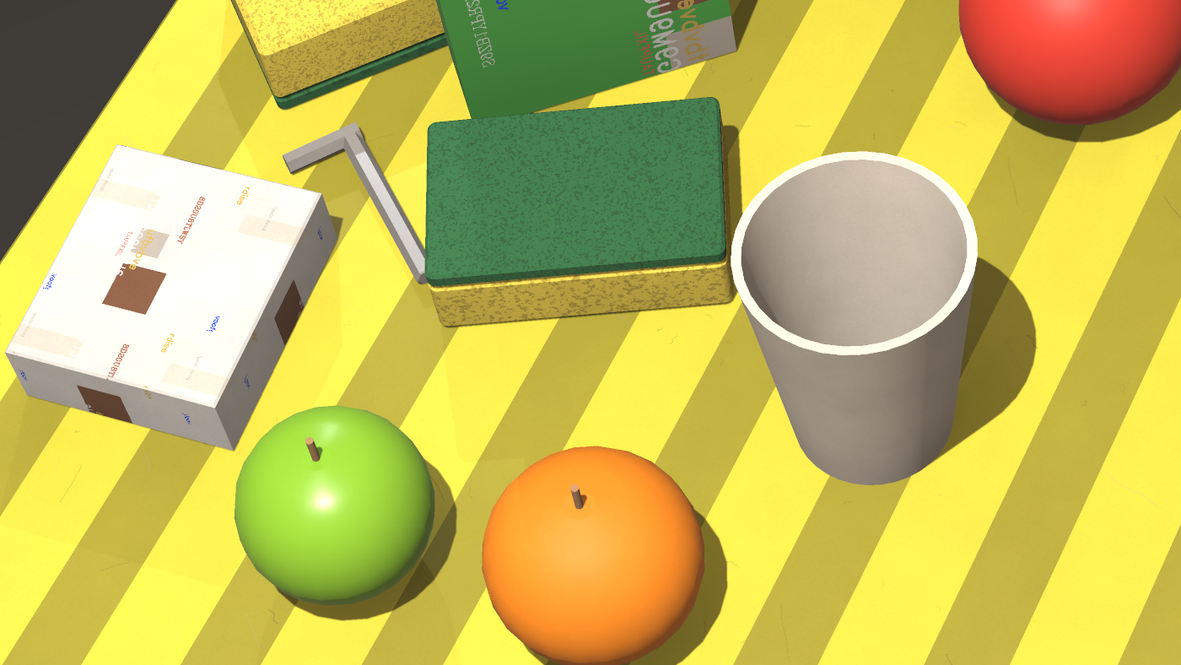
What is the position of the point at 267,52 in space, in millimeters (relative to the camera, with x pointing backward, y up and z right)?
(-1115, 94, -109)

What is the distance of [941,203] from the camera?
978 mm

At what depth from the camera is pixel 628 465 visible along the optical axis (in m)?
0.979

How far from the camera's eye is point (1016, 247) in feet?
3.511

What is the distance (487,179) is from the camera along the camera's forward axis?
42.35 inches

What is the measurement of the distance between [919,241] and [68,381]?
0.919ft

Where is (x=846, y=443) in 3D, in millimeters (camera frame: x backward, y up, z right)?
(-1003, -34, 78)

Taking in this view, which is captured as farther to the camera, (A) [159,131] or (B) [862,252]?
(A) [159,131]

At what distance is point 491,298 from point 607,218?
0.046m

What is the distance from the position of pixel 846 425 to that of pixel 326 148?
231mm

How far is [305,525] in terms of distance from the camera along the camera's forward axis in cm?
98.8

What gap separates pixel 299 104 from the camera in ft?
3.743

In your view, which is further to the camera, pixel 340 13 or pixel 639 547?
pixel 340 13

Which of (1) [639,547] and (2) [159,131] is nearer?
(1) [639,547]

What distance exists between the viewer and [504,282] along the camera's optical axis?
1061 millimetres

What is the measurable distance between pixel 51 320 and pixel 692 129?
217 mm

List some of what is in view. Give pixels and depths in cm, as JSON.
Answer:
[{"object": "hex key", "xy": [373, 186], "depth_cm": 111.0}, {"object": "cup", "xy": [860, 287], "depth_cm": 102.8}]

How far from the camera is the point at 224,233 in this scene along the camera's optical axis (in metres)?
1.081
